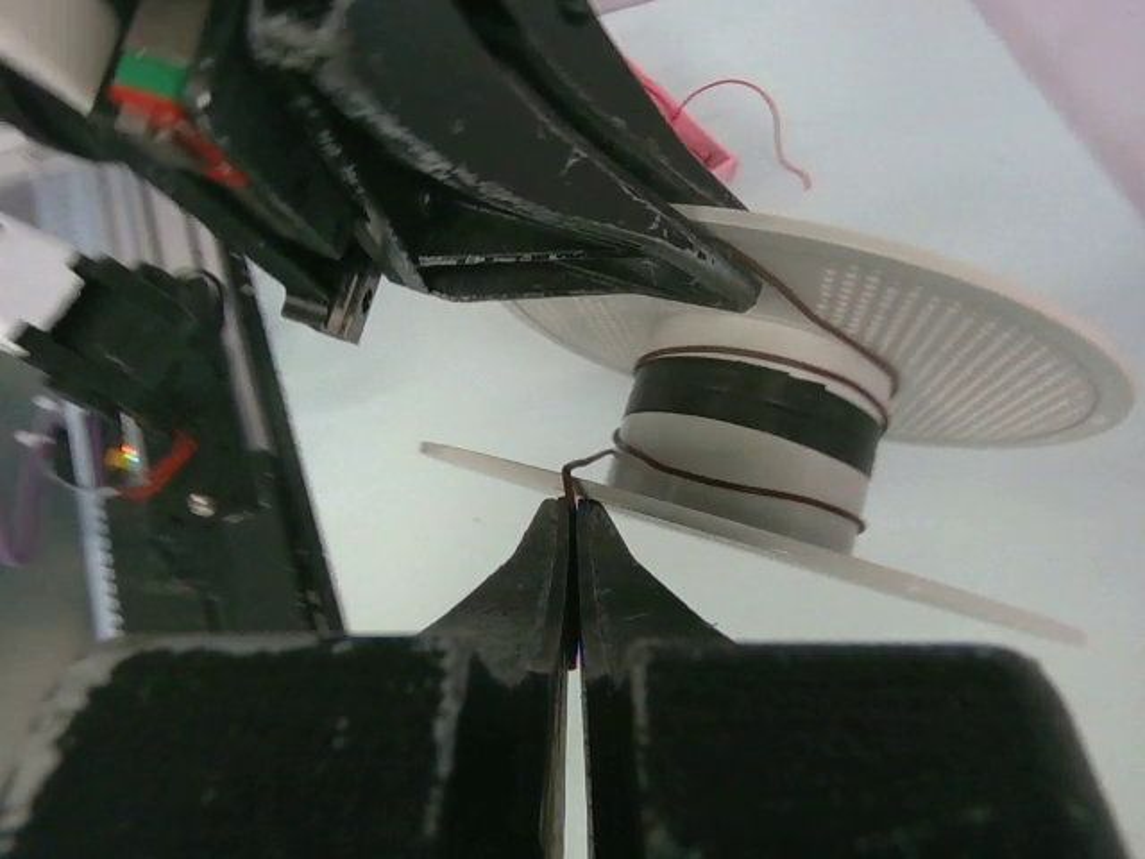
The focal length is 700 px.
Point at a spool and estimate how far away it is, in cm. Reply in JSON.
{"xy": [741, 433], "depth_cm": 18.5}
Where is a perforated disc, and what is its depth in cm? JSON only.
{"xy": [999, 371], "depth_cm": 17.4}
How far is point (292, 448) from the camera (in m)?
0.511
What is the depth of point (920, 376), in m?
0.193
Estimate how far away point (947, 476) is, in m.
0.501
